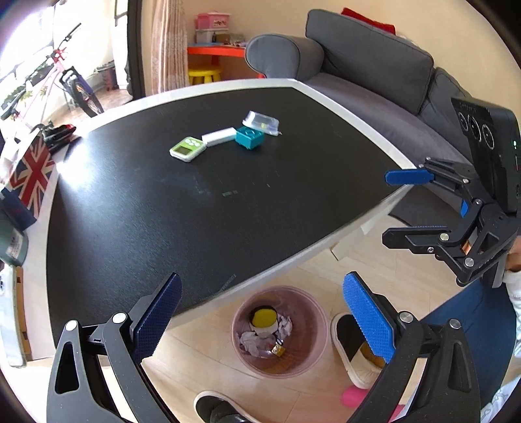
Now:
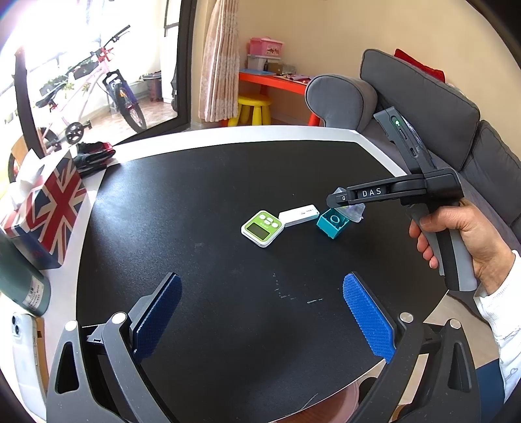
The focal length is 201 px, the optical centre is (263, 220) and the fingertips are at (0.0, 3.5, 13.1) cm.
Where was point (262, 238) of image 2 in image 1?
[185, 154]
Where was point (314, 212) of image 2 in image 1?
[233, 132]
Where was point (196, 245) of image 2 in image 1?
[135, 170]
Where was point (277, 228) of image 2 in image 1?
[199, 146]
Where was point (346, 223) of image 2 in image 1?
[262, 135]
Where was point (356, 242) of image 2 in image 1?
[274, 151]
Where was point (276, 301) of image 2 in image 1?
[195, 195]
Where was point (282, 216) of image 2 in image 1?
[204, 138]
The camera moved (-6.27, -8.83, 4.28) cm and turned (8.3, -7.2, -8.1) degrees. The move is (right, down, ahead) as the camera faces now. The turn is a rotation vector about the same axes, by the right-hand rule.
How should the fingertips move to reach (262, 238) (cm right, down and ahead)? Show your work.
In image 1: (185, 154)
Lens distortion: too large to triangulate
Depth by eye: about 23.7 cm
Right of the camera = (x - centre x) * depth / focal length = (262 - 263) * 23.7 / 201 = -0.1 cm
Down from the camera = (y - centre y) * depth / focal length = (238 - 220) * 23.7 / 201 = 2.1 cm
Offset = (right, down, depth) - fingertips = (-0.1, 2.1, 23.7) - (0.0, 3.5, 13.1) = (-0.1, -1.4, 10.6) cm
Would the fingertips close on that exact spot? no
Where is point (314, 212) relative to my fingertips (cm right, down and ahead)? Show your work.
In image 1: (233, 132)
Lens distortion: too large to triangulate
Depth by eye: about 27.3 cm
Right of the camera: about 7.2 cm
Down from the camera: about -1.2 cm
Offset = (right, down, depth) - fingertips = (7.2, -1.2, 27.3) - (0.0, 3.5, 13.1) = (7.2, -4.7, 14.2) cm
Would the fingertips close on that exact spot? no
